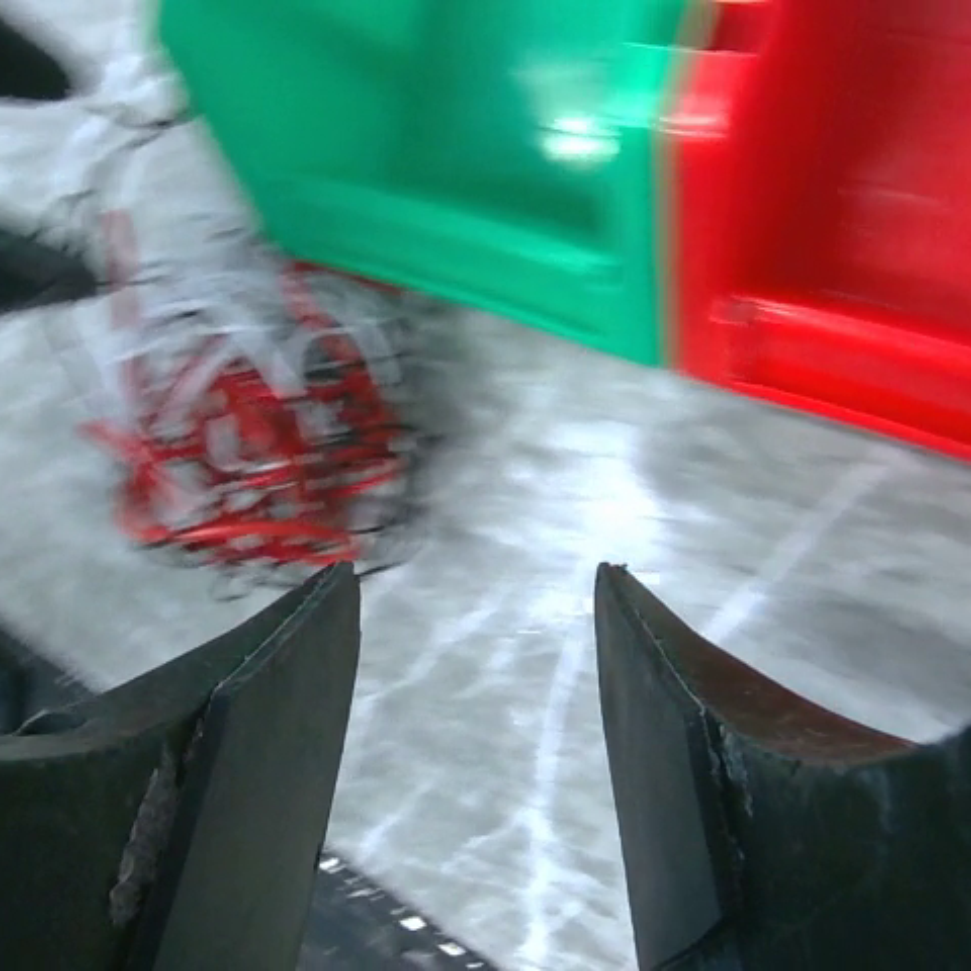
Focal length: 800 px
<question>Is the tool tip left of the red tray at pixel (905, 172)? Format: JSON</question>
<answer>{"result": true}</answer>
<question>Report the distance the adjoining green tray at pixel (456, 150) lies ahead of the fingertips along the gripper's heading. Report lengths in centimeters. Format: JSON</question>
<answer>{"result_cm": 13.5}</answer>
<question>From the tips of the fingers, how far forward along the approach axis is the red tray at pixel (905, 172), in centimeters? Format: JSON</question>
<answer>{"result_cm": 8.3}</answer>
